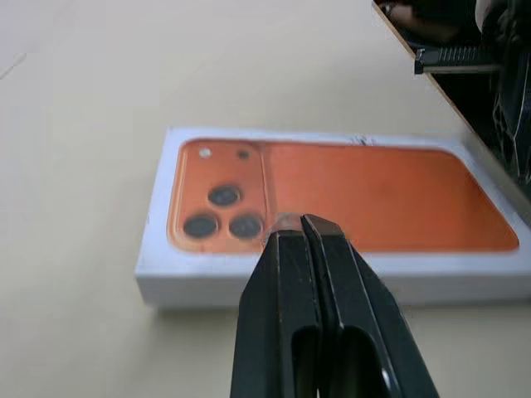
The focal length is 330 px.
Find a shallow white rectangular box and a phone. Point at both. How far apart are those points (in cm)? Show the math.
Shallow white rectangular box: at (181, 271), depth ~ 11.4 cm
Phone: at (229, 211), depth ~ 13.2 cm
Difference in the image plane ~ 2.5 cm
Depth difference = 13.2 - 11.4 = 1.8 cm
Distance = sqrt(difference in the image plane**2 + depth difference**2) = sqrt(2.5**2 + 1.8**2) = 3.1 cm
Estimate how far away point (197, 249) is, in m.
0.120
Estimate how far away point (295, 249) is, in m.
0.071
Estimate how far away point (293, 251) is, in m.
0.070
